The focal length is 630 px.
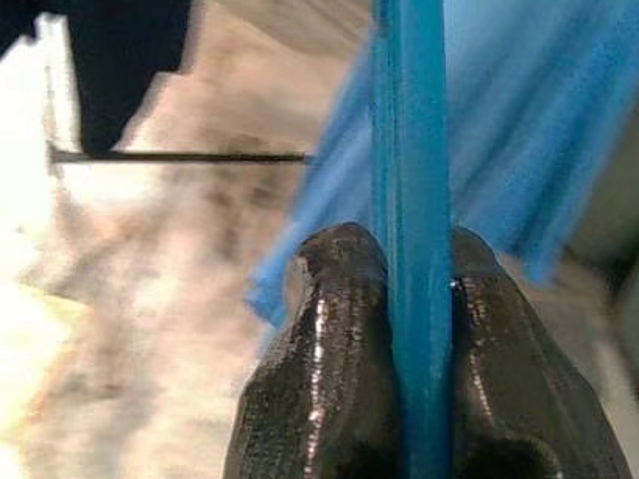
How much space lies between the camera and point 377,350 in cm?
6.6

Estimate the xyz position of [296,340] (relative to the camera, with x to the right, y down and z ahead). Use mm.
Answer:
(-2, 11, 66)

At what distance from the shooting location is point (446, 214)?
71 mm

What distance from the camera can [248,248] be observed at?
3.257 feet

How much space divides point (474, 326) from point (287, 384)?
21 mm

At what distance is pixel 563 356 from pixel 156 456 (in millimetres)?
764

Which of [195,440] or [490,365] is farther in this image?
[195,440]

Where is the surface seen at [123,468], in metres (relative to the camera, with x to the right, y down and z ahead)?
(-0.226, 0.266, 0.739)

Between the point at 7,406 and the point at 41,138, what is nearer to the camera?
the point at 7,406

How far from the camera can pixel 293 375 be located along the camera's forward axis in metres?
0.063

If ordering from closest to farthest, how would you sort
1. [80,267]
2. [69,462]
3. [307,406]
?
[307,406] → [69,462] → [80,267]

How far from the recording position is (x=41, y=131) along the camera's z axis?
1056 millimetres

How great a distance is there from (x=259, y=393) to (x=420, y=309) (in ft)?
0.062

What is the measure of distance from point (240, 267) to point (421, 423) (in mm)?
910

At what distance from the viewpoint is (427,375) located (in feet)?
0.214

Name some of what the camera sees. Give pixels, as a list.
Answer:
- blue hanger (409,100)

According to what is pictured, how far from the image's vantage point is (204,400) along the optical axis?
814 mm

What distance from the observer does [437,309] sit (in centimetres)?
6.7
